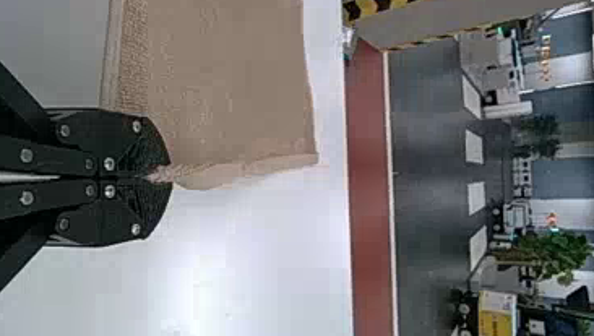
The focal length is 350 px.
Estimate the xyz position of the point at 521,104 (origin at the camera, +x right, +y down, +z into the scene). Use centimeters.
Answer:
(492.4, -138.5, 780.6)

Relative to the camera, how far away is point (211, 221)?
0.322 metres

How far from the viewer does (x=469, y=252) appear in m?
5.861

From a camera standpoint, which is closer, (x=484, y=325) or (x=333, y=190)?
(x=333, y=190)

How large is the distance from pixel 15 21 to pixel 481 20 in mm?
2686

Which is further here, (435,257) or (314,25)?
(435,257)

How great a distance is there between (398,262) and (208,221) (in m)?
3.083

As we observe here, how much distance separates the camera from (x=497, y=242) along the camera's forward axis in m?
7.944

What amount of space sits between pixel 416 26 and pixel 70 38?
8.342 feet

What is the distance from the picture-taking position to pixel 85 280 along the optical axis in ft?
0.756

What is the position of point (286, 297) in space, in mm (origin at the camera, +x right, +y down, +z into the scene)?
(-12, 150, 403)

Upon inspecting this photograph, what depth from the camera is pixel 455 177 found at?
5.185 meters

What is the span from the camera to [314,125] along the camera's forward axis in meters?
0.461

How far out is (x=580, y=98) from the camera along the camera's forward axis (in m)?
11.660

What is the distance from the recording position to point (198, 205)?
31.1 cm

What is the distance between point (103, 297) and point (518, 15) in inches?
109.71

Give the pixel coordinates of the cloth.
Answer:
(224, 80)

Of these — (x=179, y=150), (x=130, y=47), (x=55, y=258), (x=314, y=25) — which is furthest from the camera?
(x=314, y=25)
